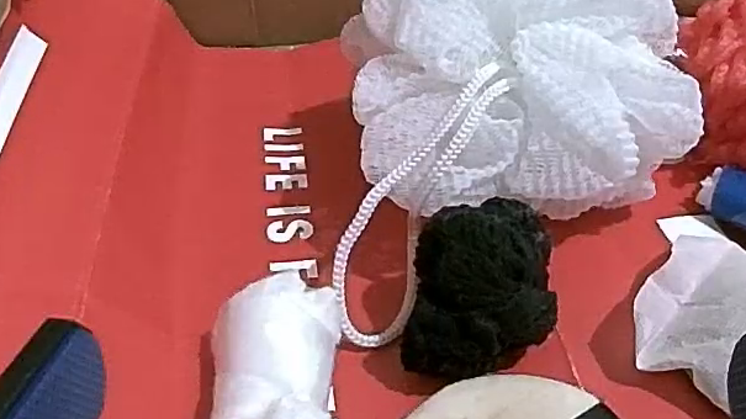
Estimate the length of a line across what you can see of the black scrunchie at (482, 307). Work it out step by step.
Physical size ≈ 3.1 cm
Opposite edges: (419, 278), (555, 301)
Apparent size = √((555 - 419)² + (301 - 278)²) = 138 px
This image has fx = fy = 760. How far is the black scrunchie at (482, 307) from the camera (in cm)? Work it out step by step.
Depth = focal length × physical size / apparent size = 760 × 3.1 / 138 = 17.1 cm
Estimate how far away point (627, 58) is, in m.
0.18
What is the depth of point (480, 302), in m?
0.16
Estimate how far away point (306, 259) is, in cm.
20.0
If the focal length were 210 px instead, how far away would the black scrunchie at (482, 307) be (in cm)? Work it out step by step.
Depth = focal length × physical size / apparent size = 210 × 3.1 / 138 = 4.7 cm
